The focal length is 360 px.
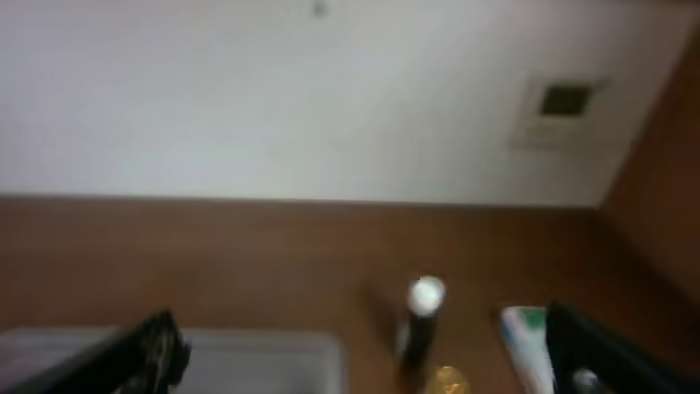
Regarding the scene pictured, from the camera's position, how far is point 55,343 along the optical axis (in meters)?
0.337

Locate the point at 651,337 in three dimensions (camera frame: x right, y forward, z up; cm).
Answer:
(39.7, 45.9, -18.5)

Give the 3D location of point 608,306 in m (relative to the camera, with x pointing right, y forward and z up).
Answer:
(0.369, 0.496, -0.157)

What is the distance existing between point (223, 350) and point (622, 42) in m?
0.682

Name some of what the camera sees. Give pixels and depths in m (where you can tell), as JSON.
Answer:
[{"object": "white-green box", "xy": [525, 345], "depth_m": 0.420}, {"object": "small yellow-capped jar", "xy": [443, 381]}]

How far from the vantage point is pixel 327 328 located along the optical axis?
17.47 inches

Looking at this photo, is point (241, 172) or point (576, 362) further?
point (241, 172)

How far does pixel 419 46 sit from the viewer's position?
0.518 metres

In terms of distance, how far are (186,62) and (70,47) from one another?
0.159 metres

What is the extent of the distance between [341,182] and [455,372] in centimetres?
36.4

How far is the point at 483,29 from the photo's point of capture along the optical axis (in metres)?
0.507

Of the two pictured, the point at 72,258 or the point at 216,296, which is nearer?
the point at 216,296

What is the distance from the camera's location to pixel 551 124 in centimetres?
60.4

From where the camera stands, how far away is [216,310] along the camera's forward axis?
0.458 metres

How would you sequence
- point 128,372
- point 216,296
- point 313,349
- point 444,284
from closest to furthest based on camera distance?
point 128,372, point 313,349, point 216,296, point 444,284

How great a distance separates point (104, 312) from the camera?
0.448 metres

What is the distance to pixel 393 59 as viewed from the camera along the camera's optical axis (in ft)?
1.732

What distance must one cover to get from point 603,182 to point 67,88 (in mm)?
941
